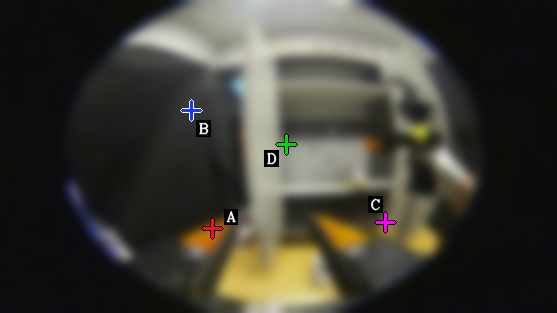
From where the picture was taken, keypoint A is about 0.11 metres away.
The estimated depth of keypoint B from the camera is 0.77 metres.
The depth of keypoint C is 0.40 metres.
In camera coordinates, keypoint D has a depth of 0.68 metres.
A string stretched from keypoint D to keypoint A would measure 0.60 metres.
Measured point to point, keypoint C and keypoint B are 1.31 metres apart.
